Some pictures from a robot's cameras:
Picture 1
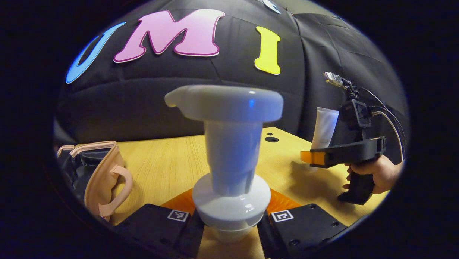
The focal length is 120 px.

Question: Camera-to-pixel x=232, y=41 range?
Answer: Somewhere near 0.321 metres.

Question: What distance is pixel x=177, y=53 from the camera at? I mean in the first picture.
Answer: That's 0.270 metres.

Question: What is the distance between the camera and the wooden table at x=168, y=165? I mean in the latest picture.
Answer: I'd estimate 0.259 metres.

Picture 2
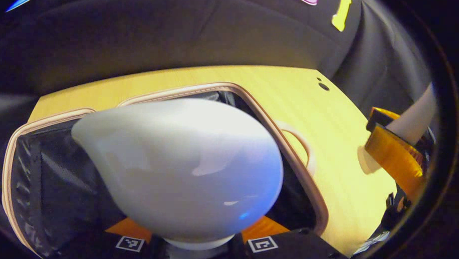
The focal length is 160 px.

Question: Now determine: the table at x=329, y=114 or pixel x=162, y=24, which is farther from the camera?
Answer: The table at x=329, y=114 is farther.

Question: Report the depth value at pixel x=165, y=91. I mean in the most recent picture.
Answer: Looks like 0.231 metres.

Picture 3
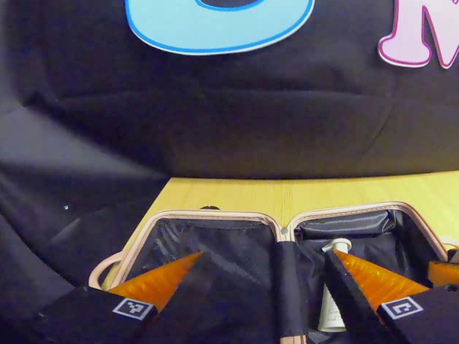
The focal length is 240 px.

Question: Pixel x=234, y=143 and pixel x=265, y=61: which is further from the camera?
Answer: It's pixel x=234, y=143.

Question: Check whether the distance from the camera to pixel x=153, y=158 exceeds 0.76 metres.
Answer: No.

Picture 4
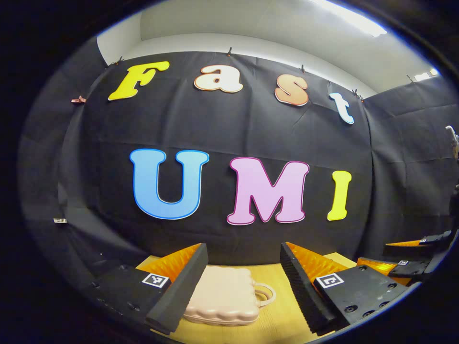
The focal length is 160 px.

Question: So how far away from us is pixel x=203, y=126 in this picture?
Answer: The camera is 0.614 metres from pixel x=203, y=126.

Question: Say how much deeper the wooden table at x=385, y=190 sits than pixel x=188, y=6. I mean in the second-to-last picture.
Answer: The wooden table at x=385, y=190 is farther by 0.216 metres.

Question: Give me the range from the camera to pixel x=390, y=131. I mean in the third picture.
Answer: Pixel x=390, y=131 sits about 0.368 metres away.

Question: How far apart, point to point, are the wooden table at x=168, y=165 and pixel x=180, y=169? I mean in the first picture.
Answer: My estimate is 0.039 metres.

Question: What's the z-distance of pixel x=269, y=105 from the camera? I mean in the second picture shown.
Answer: That's 0.402 metres.

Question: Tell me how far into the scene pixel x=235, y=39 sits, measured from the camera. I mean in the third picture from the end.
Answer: I'd say 0.341 metres.

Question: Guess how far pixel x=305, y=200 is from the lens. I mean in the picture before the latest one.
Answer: Roughly 0.483 metres.

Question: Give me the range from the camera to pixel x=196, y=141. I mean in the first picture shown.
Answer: Close to 0.405 metres.

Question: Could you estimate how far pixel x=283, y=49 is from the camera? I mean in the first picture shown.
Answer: 0.426 metres or so.

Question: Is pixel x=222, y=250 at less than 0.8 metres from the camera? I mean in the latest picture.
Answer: Yes.

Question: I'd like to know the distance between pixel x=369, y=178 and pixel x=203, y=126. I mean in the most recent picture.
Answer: Straight line: 1.007 metres.

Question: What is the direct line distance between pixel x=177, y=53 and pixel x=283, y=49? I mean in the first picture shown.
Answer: It's about 0.500 metres.

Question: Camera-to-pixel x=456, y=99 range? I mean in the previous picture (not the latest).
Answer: It's about 0.279 metres away.

